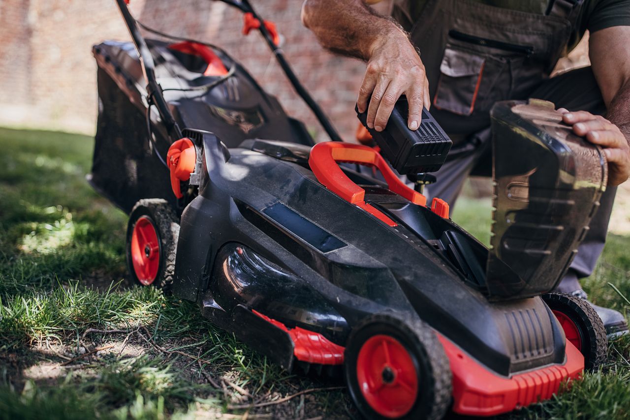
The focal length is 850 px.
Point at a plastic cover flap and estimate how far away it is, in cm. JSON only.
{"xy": [539, 197], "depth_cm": 127.6}
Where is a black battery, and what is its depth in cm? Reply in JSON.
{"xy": [410, 141], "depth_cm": 148.3}
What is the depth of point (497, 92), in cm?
204.1
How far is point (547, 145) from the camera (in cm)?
126.2
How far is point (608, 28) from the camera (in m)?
1.85
